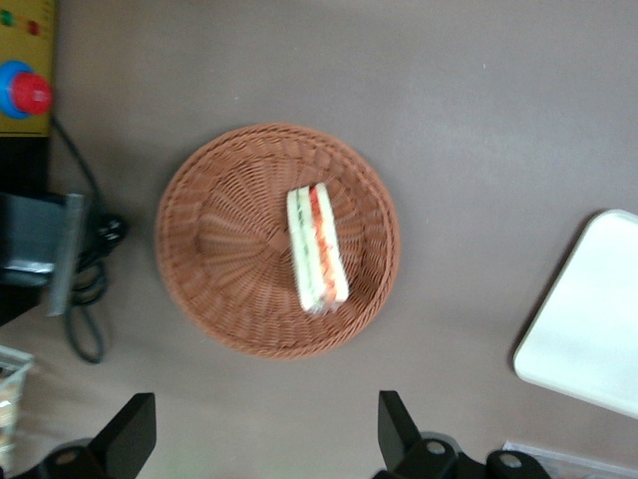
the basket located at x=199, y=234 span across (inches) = 11.4
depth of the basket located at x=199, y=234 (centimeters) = 49.5
